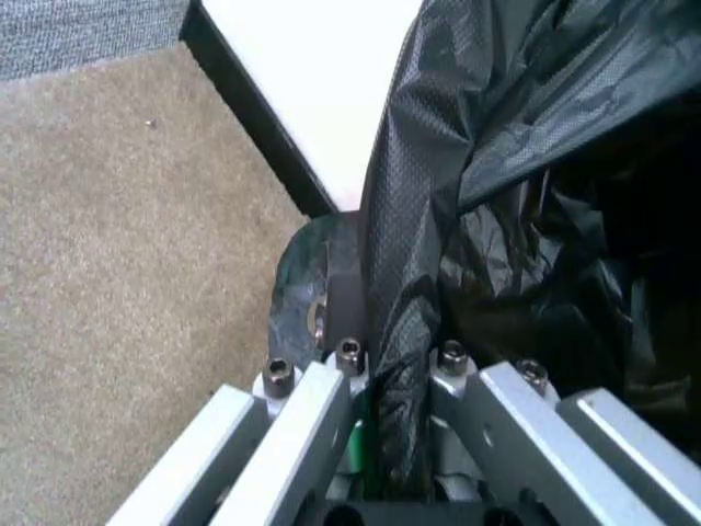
Input: Could you work out the distance between point x=152, y=421 and point x=274, y=163 (millimeters)?
Output: 308 millimetres
Input: Determine the distance from point x=162, y=137 to point x=110, y=297. I need it in millimeters.
Output: 172 millimetres
Input: Which one's further back, point x=540, y=466 or point x=69, y=366?
Output: point x=69, y=366
Input: I'd like to know the distance between point x=209, y=312 and point x=69, y=366. I need it in millimeters.
Output: 130 millimetres
Input: Who is nearer to the camera, point x=110, y=297 or point x=274, y=163?
Output: point x=110, y=297
Input: is point x=162, y=137 closer than 1000 millimetres to the camera
True or false?
Output: true
Input: depth of point x=209, y=312 relative to point x=152, y=421, how much more
I need it in millimeters.
Output: 71 millimetres
